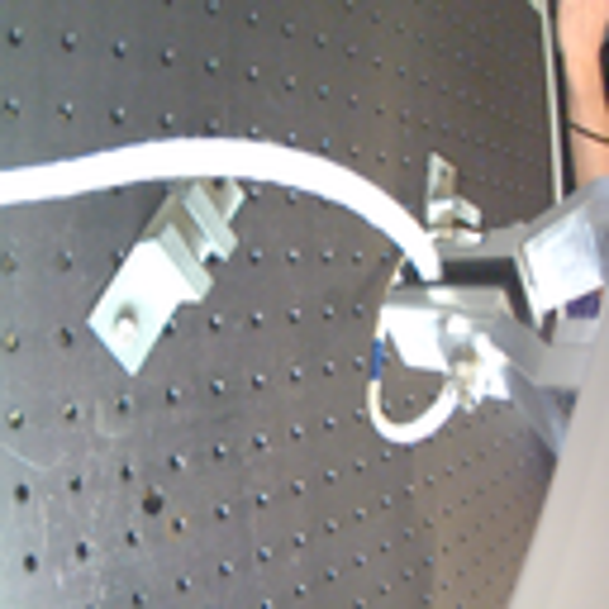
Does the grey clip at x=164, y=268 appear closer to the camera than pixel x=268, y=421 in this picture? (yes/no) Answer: Yes.
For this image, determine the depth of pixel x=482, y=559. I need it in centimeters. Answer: 40.8
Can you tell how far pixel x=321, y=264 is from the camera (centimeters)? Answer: 28.7
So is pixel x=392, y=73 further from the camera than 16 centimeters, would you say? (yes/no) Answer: Yes.
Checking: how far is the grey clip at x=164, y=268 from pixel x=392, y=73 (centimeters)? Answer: 19.5
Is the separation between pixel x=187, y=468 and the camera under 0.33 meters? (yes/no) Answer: Yes.
